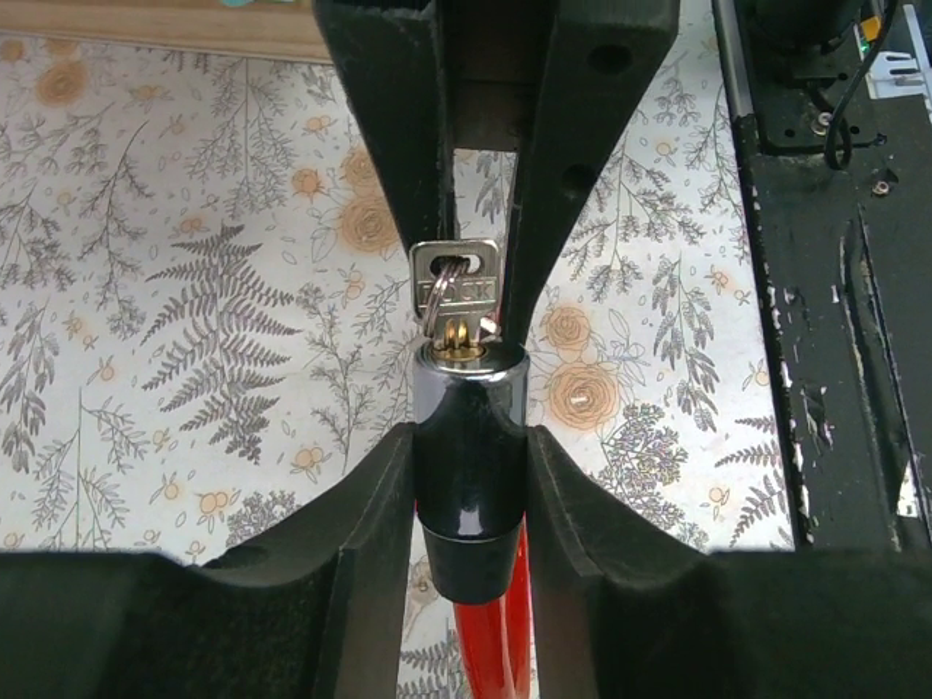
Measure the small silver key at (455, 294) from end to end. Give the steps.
Real span ≈ 2.0 cm
Edge pixels: (453, 241), (458, 340)
Apparent span = √((458 - 453)² + (340 - 241)²) = 99 px
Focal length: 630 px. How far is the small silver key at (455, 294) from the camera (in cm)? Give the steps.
Distance from the camera = focal length · real span / apparent span = 630 · 2.0 / 99 = 12.7 cm
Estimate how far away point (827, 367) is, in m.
0.357
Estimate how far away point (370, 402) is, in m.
0.368
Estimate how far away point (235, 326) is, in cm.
38.7
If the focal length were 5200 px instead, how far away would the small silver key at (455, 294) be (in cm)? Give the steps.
Distance from the camera = focal length · real span / apparent span = 5200 · 2.0 / 99 = 105.1 cm
